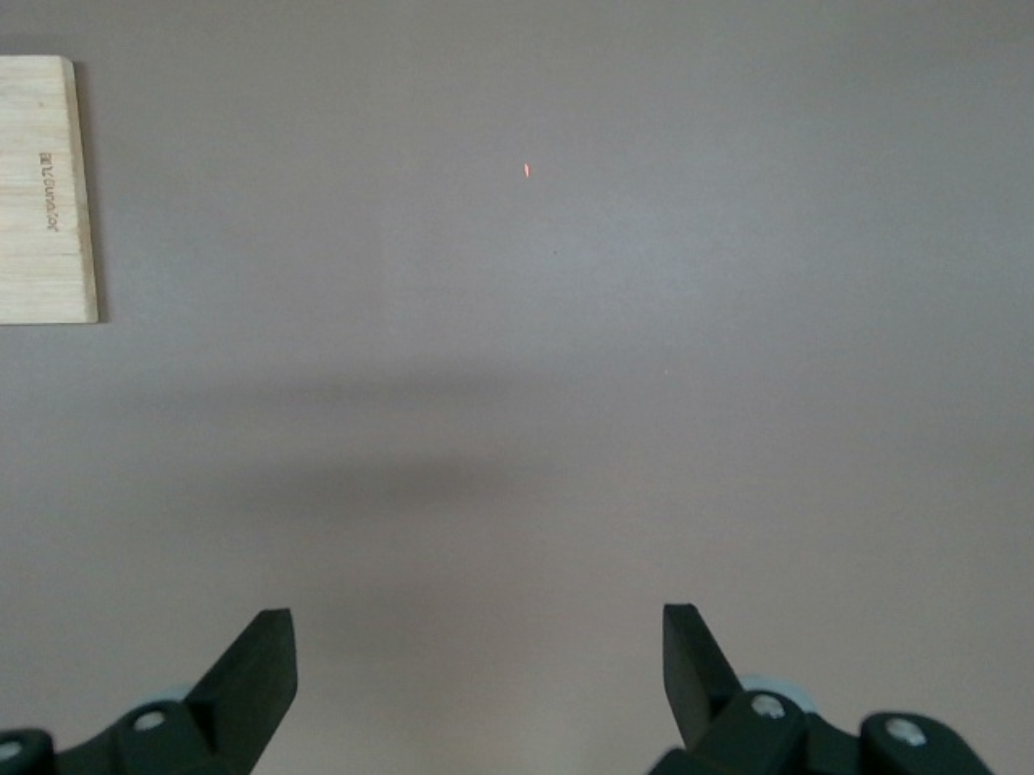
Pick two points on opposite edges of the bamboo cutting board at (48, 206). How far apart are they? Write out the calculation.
Physical span: about 23.9 cm
Edges: (48, 57), (48, 322)
Span in pixels = 322 - 57 = 265 px
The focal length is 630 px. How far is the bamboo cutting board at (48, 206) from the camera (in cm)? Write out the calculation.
Depth = focal length * physical span / span in pixels = 630 * 23.9 / 265 = 56.8 cm
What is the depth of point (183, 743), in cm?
9.9
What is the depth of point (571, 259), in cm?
59.5
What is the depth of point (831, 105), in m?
0.575
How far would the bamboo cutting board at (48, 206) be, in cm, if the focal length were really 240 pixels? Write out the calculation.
Depth = focal length * physical span / span in pixels = 240 * 23.9 / 265 = 21.6 cm
